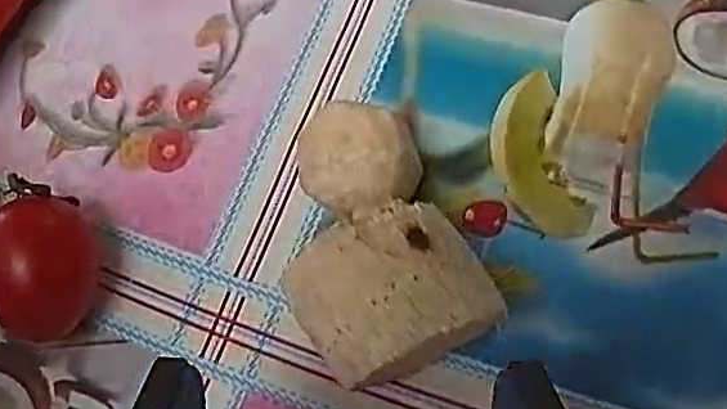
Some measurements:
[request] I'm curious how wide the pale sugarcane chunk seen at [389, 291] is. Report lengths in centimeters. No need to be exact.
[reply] The breadth of the pale sugarcane chunk seen at [389, 291] is about 3 cm.
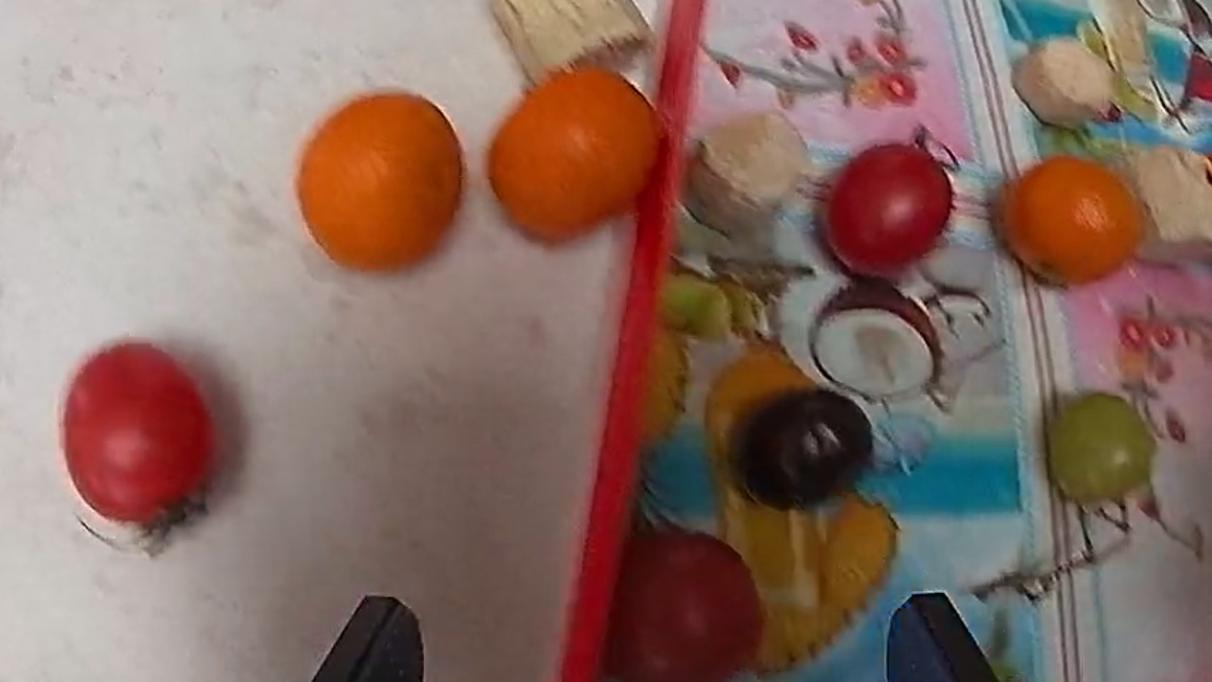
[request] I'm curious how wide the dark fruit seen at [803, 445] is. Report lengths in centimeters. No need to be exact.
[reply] The breadth of the dark fruit seen at [803, 445] is about 3 cm.
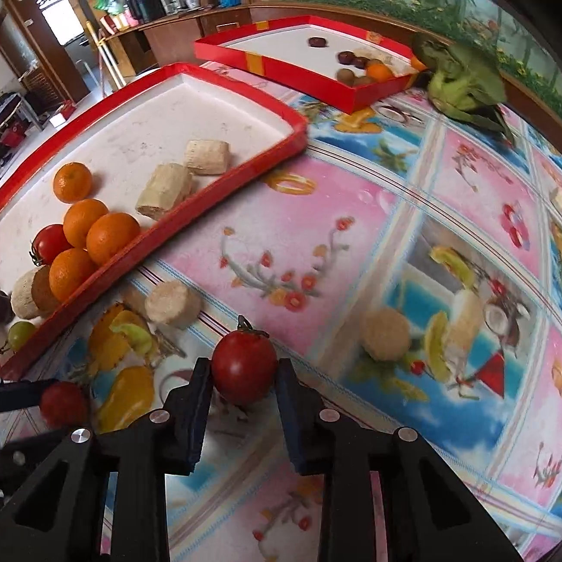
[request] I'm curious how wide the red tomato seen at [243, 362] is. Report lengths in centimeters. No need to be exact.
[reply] The breadth of the red tomato seen at [243, 362] is about 3 cm.
